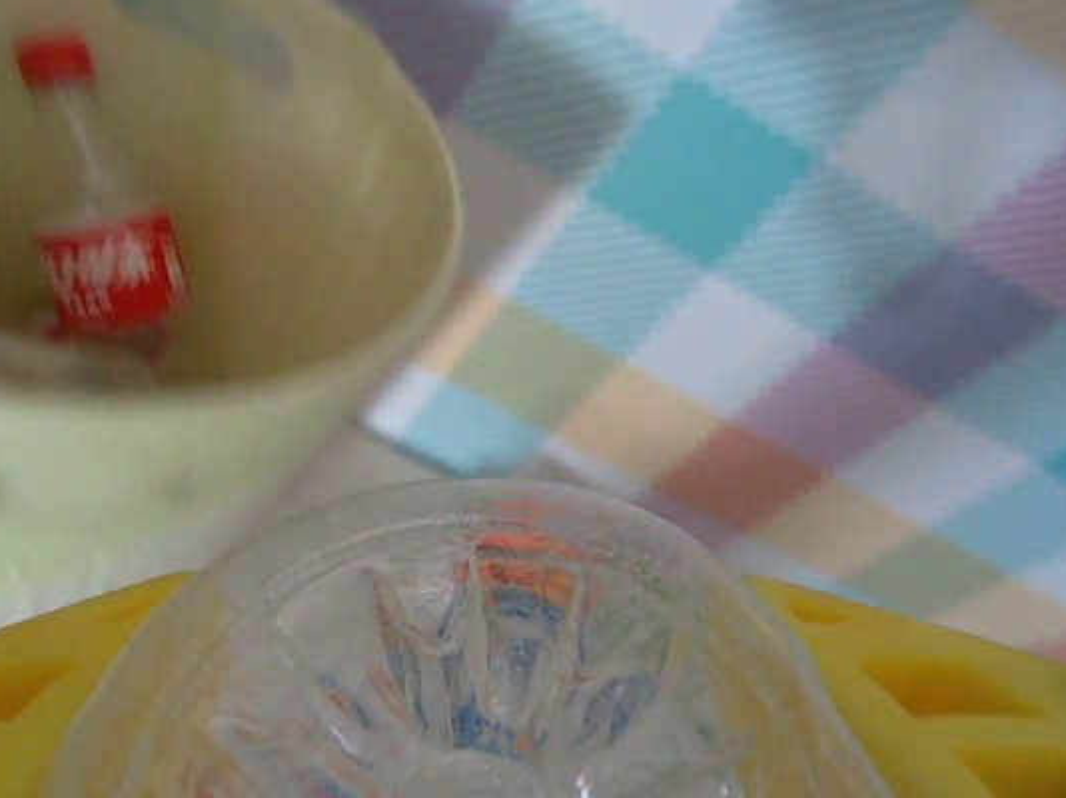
If you convert top-origin pixel y to y-up coordinates using y' = height - y, which has the larger y', the red-labelled bottle at <106, 248> or the red cap at <50, 58>?
1: the red-labelled bottle 2: the red cap
2
If the image is read out row by row starting from the top, is the red cap at <50, 58> reached before the red-labelled bottle at <106, 248>?
1: yes 2: no
1
